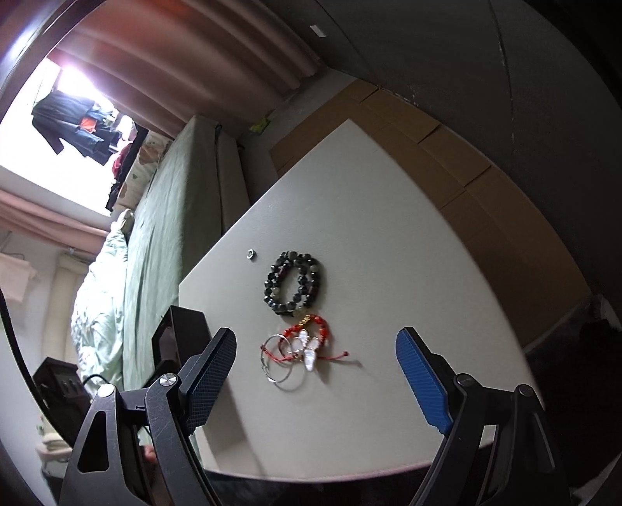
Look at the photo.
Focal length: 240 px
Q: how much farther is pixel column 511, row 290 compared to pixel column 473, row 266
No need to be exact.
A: 28 centimetres.
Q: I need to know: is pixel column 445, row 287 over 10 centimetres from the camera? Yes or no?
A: Yes.
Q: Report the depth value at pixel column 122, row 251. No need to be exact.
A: 123 centimetres.
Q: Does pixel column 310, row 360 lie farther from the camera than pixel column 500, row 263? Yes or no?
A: No.
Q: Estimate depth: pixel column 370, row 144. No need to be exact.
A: 23 centimetres.
